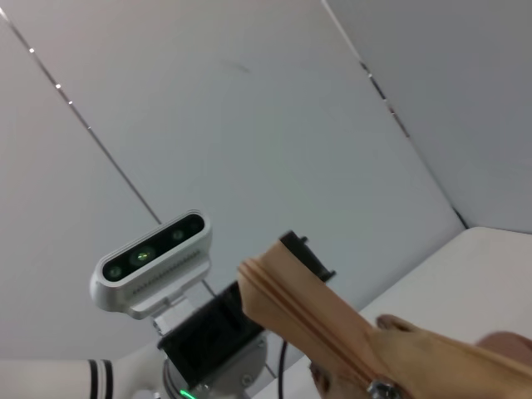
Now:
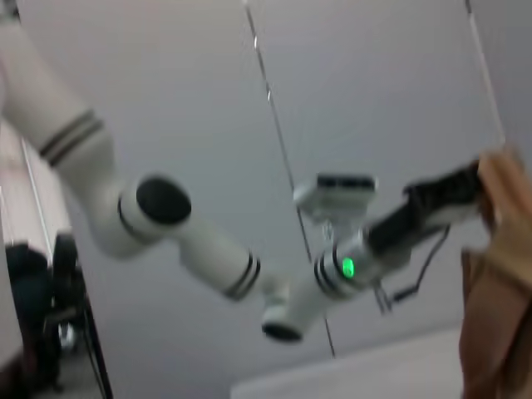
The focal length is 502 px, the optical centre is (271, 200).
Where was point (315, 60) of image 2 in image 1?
[113, 53]
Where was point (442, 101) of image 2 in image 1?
[278, 47]
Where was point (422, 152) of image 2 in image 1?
[278, 113]
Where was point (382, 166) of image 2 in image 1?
[241, 146]
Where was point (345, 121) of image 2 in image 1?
[179, 112]
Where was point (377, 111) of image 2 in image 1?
[211, 86]
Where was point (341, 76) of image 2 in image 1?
[152, 61]
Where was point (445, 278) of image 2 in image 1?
[352, 236]
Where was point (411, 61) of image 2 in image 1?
[226, 13]
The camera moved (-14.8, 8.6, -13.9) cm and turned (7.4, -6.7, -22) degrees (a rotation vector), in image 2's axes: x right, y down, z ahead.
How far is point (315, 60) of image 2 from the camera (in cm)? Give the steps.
Same point in image 1: (113, 53)
Lens distortion: small
With the camera's turn undone = (113, 53) rotated by (-7.4, 6.7, 22) degrees = (229, 88)
Disparity in x = 229 - 315 = -86 px
Pixels from centre = 229 - 271 = -42 px
Depth = (focal length × move right - pixels from centre × move ahead) / disparity = (502 × (-14.8) - (-42) × (-13.9)) / (-86) = (-7429.6 - 583.8) / (-86) = -8013.4 / (-86) = 93.2 cm
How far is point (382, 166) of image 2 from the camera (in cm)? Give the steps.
Same point in image 1: (241, 146)
Lens distortion: small
With the camera's turn undone = (241, 146) rotated by (-7.4, 6.7, 22) degrees = (308, 213)
Disparity in x = 308 - 382 = -74 px
Pixels from centre = 308 - 271 = 37 px
Depth = (focal length × move right - pixels from centre × move ahead) / disparity = (502 × (-14.8) - 37 × (-13.9)) / (-74) = (-7429.6 - (-514.3)) / (-74) = -6915.3 / (-74) = 93.5 cm
